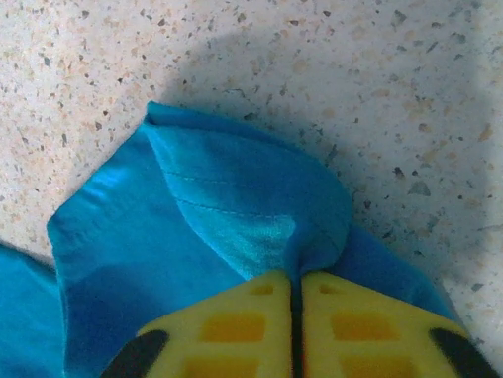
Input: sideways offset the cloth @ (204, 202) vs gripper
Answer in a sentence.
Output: Lining my fingers up with the cloth @ (204, 202) takes a sideways move of 0.026 metres to the left.
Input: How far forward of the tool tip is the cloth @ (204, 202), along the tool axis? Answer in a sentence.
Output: For the fingertips to be even with the cloth @ (204, 202), the arm must advance 0.024 metres.
